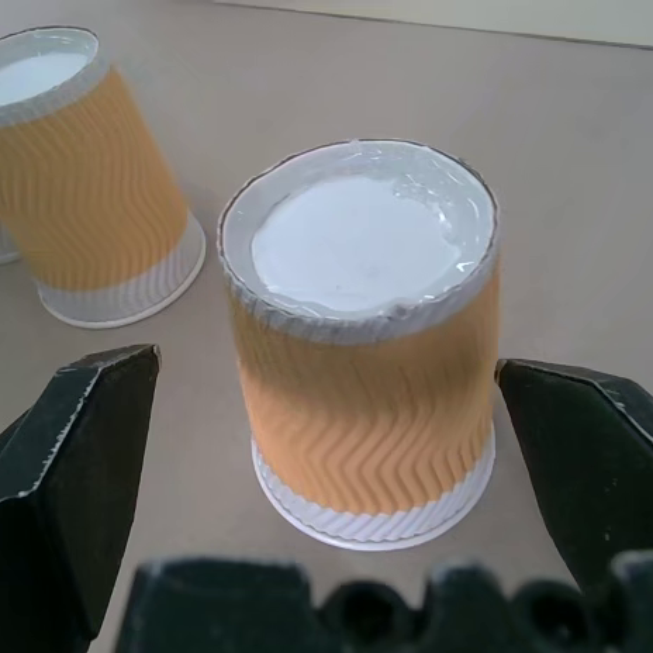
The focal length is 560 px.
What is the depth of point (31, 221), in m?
0.181
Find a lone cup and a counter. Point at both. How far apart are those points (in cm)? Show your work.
Lone cup: pixel (363, 338), depth ≈ 9.9 cm
Counter: pixel (634, 182), depth ≈ 22.2 cm
Offset across the image ≈ 13.7 cm
Depth offset = 22.2 - 9.9 = 12.3 cm
Straight-line distance = √(offset across the image² + depth offset²) = √(13.7² + 12.3²) = 18.4 cm
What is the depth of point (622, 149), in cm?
23.5
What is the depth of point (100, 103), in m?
0.168
